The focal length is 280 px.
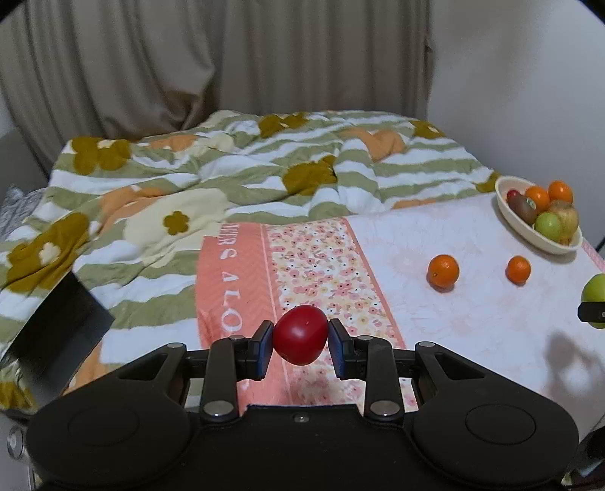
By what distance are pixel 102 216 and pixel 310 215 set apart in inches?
23.60

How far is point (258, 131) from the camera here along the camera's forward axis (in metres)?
1.016

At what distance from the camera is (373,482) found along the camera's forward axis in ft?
0.129

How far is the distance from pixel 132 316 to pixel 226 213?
343 millimetres

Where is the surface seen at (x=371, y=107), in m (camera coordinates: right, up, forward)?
(0.380, 0.876, 1.387)

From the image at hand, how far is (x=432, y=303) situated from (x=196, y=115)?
1267 millimetres

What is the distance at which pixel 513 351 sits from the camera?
9.28 inches

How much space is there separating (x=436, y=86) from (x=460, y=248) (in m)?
1.278

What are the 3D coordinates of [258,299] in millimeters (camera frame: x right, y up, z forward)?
(-48, -37, 293)

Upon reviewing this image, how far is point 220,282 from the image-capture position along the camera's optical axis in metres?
0.298

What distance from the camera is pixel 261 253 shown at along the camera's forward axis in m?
0.338

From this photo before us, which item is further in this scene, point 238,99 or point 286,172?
point 238,99

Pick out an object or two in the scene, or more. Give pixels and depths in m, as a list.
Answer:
- small red fruit (300, 334): 0.136 m
- rumpled striped quilt (211, 189): 0.695 m

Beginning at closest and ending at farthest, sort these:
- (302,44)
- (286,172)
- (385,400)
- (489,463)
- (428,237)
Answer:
(489,463) < (385,400) < (428,237) < (286,172) < (302,44)

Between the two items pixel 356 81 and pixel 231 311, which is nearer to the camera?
pixel 231 311

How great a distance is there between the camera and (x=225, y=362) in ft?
0.288

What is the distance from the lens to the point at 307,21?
95.1cm

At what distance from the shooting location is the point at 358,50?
110.5 cm
